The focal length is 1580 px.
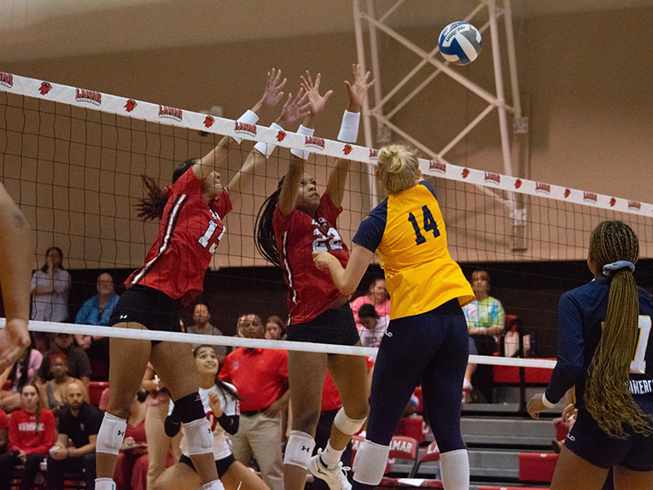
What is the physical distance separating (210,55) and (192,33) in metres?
0.43

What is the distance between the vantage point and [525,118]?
72.4 feet

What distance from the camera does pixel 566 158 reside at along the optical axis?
22091mm

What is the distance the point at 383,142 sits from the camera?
22890mm

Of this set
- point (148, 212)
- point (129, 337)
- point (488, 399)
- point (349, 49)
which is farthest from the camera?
point (349, 49)

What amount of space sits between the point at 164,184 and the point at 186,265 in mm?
14542

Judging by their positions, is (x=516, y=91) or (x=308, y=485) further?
(x=516, y=91)

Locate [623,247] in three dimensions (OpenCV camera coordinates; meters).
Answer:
(1.37, 0.01, 7.26)

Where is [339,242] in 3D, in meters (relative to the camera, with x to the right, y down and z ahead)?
(0.08, -0.01, 10.08)

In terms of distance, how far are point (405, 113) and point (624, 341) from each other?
1645cm

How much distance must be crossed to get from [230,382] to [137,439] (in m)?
1.28

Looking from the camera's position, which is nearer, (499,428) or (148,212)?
(148,212)

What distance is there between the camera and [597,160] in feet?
71.9

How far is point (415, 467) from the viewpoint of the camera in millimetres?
15726

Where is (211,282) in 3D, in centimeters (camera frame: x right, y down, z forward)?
(-172, 57, 2350)

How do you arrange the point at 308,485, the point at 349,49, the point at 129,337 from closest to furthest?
the point at 129,337
the point at 308,485
the point at 349,49

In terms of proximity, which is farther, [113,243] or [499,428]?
[113,243]

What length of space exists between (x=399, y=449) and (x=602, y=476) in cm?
871

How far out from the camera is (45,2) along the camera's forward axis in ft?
81.8

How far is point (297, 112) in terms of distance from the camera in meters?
10.6

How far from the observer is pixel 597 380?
22.8ft

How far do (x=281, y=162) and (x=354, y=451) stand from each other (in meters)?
8.40

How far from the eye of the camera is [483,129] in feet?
74.3
